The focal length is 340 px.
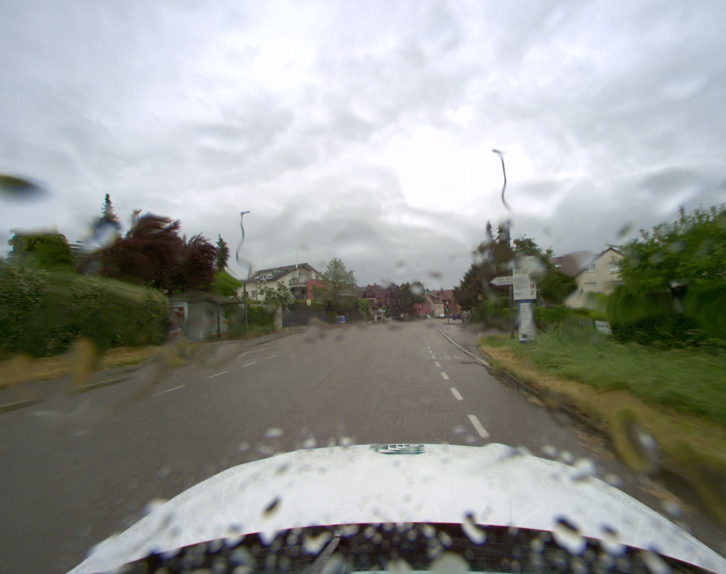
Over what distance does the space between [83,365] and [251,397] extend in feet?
22.1

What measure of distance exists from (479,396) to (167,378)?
24.8 feet

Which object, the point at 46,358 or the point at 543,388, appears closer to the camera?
the point at 543,388

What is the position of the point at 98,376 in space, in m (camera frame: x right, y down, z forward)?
(-6.53, 2.23, 8.95)

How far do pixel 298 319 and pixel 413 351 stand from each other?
23.3 meters

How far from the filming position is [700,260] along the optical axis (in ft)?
25.1

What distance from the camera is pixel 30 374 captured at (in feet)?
29.9

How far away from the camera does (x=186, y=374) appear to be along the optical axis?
9.44m

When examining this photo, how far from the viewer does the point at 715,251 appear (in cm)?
732

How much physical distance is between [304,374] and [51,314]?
8852 millimetres

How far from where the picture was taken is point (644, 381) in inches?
170

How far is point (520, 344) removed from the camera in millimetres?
9239

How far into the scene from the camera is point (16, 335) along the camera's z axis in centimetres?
1088

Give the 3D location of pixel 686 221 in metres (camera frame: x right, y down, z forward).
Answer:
(8.65, -1.72, 8.56)

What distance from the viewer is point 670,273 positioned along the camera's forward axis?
8452 millimetres

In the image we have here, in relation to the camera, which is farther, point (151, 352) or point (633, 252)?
point (151, 352)

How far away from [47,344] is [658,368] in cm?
1615

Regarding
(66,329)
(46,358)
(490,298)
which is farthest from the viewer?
(490,298)

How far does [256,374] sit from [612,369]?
819 cm

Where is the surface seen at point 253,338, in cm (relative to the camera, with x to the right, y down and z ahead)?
(-714, 345, 2314)

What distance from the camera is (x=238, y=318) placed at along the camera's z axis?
24748mm

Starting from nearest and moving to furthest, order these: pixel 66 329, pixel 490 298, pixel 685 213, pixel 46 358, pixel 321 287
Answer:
pixel 685 213
pixel 46 358
pixel 66 329
pixel 490 298
pixel 321 287

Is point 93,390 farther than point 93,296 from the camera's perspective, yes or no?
No
